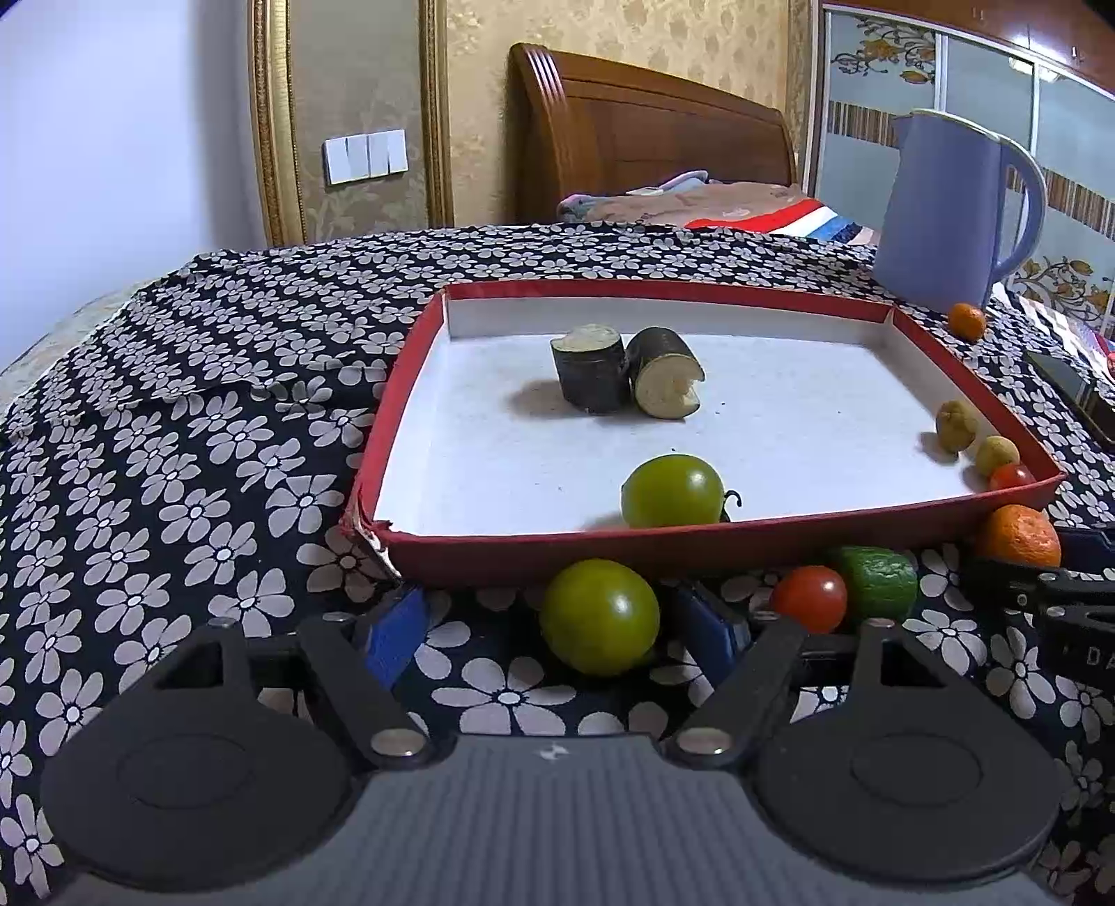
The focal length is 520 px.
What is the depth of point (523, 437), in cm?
23.6
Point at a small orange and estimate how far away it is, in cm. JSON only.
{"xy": [966, 319], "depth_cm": 37.9}
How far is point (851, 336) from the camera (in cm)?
32.2
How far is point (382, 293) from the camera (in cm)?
40.6
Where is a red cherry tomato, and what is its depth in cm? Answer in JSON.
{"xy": [810, 596], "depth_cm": 14.4}
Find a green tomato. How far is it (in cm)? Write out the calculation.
Position in the image: (598, 617)
Edge pixels: (546, 591), (652, 644)
Span in pixels = √((652 - 546)² + (644 - 591)²) = 119 px
Physical span ≈ 3.3 cm
Depth = focal length × physical span / span in pixels = 520 × 3.3 / 119 = 14.4 cm
